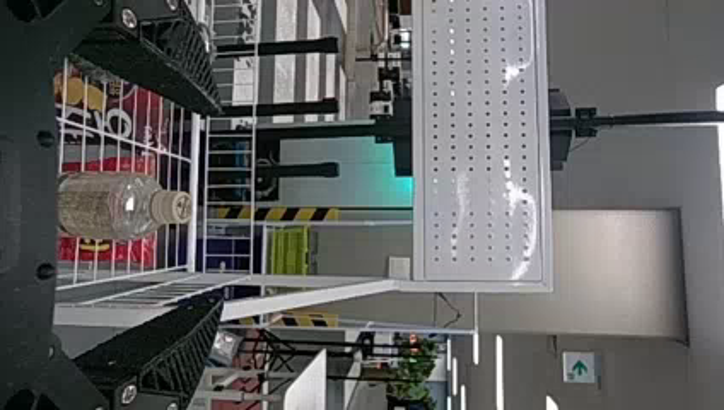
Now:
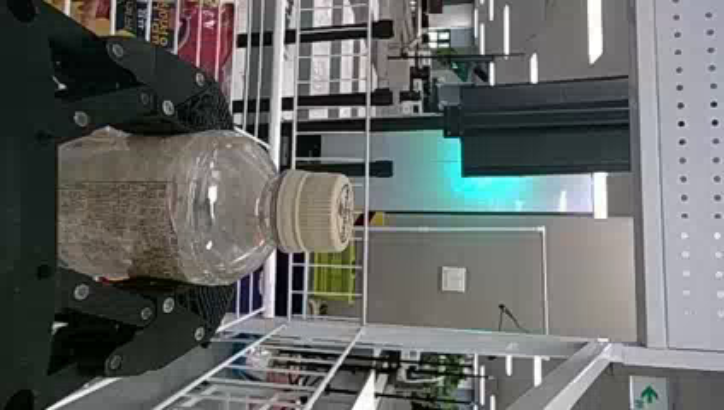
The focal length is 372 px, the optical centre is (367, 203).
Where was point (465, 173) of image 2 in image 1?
[398, 173]
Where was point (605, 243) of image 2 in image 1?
hidden
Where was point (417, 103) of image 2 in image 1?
[387, 103]
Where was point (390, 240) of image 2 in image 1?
[340, 233]
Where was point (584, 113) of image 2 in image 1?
hidden
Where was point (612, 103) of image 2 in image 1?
hidden
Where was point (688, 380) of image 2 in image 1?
[606, 353]
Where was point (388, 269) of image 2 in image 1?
[340, 259]
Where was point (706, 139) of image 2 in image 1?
[447, 158]
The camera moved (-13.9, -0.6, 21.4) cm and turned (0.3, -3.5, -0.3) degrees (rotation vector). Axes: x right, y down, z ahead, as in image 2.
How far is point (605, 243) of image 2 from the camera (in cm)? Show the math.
In image 1: hidden, so can't triangulate
Depth by eye ≈ 178.5 cm
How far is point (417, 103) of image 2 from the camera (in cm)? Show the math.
In image 1: (387, 103)
Lens distortion: small
Corrected for the turn = (387, 103) rotated by (-0.3, 3.5, 0.3) degrees = (410, 105)
Shift in x = 410 − 417 = -7 px, too small to triangulate
Depth by eye ≈ 822.0 cm
